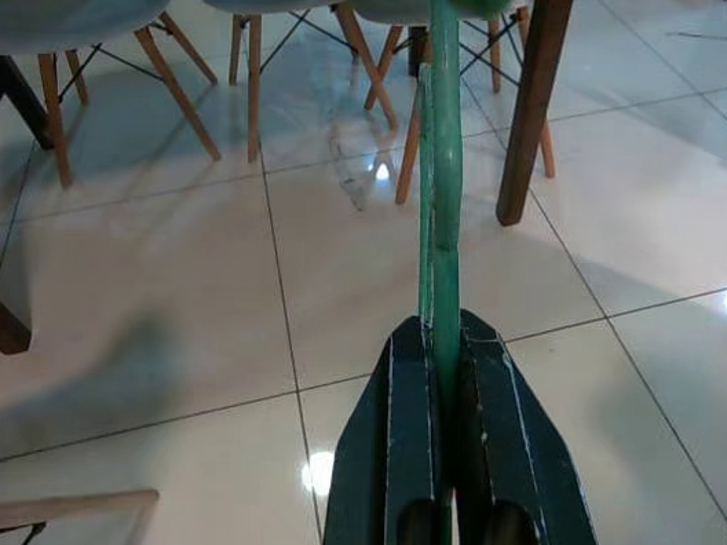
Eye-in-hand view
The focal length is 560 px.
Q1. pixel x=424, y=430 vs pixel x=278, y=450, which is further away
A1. pixel x=278, y=450

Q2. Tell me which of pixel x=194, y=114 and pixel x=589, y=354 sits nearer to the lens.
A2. pixel x=589, y=354

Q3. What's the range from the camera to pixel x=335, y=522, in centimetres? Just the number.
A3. 6.6

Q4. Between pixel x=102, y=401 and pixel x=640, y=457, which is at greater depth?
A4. pixel x=102, y=401

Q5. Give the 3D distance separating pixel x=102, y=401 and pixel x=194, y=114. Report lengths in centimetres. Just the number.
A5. 65.0

